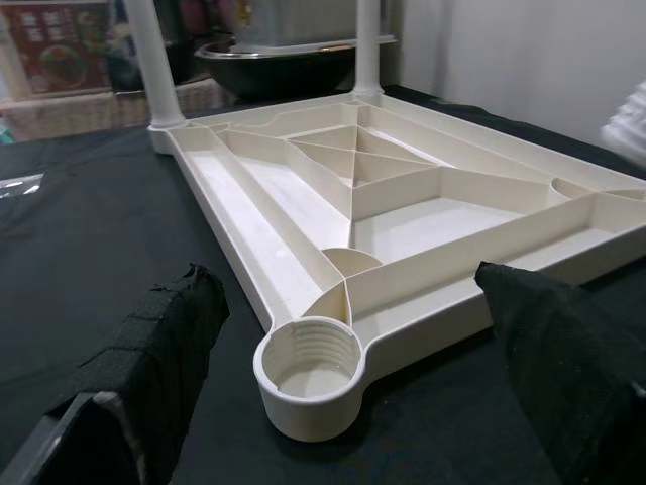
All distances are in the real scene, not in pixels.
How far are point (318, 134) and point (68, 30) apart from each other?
764 mm

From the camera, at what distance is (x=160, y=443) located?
0.070 m

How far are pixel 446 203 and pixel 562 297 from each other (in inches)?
11.77

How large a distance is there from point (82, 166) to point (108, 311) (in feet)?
1.057

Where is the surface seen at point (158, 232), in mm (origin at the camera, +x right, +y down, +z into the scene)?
(-145, -8, 360)

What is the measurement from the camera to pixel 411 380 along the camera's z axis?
0.206 meters

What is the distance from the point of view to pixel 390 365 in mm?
203

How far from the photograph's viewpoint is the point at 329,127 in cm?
58.8

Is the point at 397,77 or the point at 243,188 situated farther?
the point at 397,77

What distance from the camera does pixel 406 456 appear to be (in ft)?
0.568

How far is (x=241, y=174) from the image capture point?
0.409 metres

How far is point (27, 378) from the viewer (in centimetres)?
22.6

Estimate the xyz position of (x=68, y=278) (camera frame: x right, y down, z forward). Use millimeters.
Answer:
(-192, 27, 306)

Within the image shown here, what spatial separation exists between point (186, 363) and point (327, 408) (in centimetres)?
10.3

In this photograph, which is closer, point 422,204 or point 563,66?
point 422,204

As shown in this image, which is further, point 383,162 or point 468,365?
point 383,162

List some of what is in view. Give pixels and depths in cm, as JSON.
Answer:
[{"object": "socket", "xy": [308, 364], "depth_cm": 20.3}]

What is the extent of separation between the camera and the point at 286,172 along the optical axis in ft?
1.461
